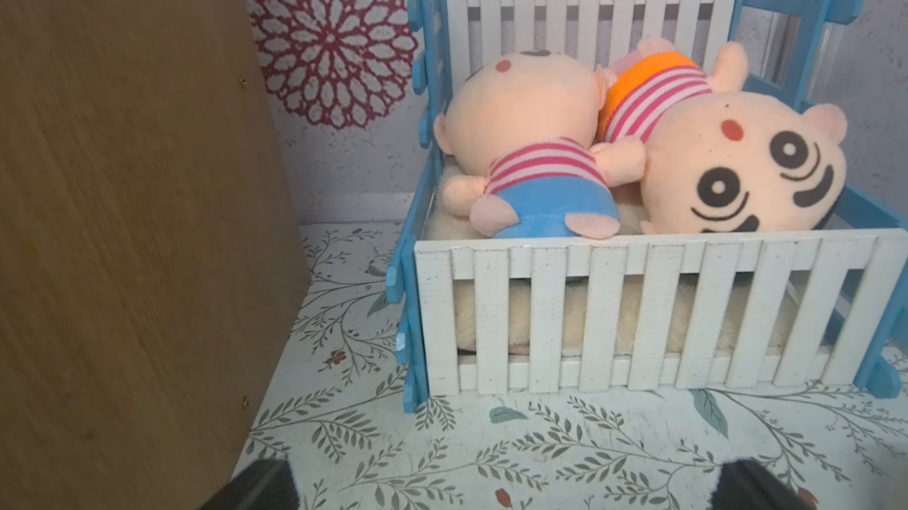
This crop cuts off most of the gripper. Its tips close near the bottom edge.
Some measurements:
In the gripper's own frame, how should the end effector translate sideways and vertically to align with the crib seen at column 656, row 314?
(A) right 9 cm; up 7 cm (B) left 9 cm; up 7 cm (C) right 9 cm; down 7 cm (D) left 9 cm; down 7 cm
C
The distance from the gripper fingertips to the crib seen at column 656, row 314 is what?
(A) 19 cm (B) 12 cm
A
